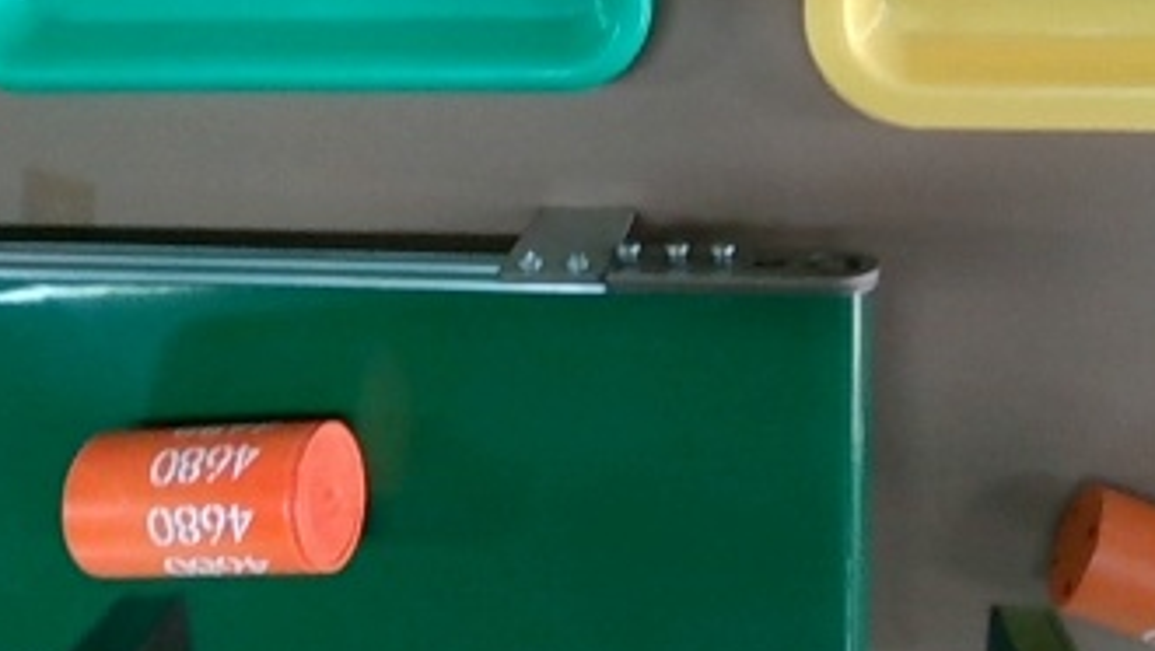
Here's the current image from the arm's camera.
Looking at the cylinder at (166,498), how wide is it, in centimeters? 4.7 centimeters.
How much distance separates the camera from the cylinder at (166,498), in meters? 0.425 meters.
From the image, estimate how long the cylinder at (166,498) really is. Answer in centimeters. 9.6 centimeters.
